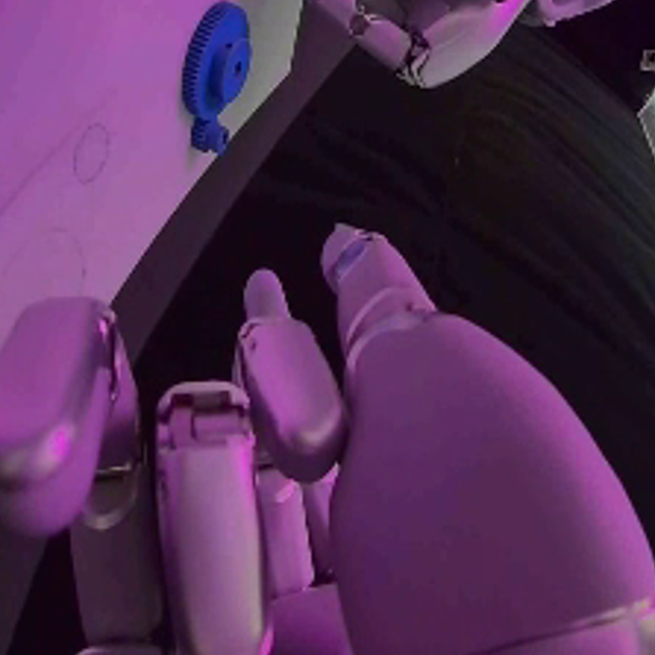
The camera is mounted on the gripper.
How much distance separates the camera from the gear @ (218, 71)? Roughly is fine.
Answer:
~0.22 metres.
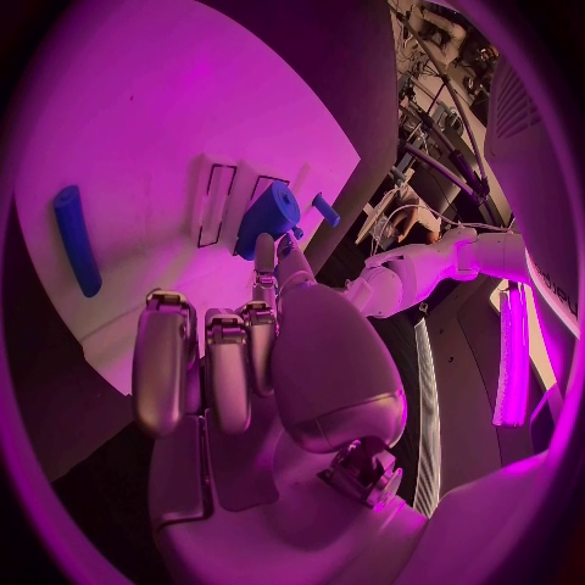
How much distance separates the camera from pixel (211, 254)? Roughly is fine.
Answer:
~0.15 metres.
